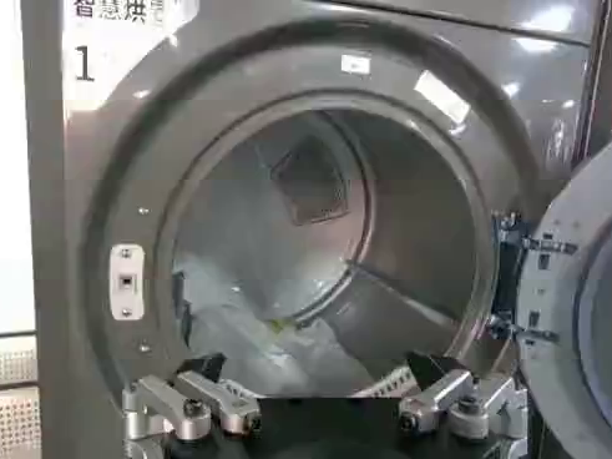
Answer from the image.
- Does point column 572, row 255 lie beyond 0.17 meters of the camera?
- Yes
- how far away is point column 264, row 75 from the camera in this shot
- About 0.207 meters.
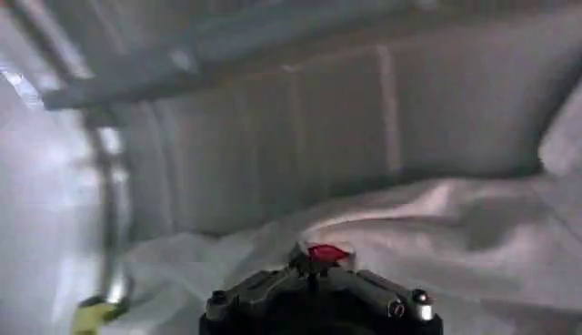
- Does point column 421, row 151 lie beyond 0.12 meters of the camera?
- Yes
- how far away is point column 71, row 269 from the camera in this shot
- About 0.307 meters.
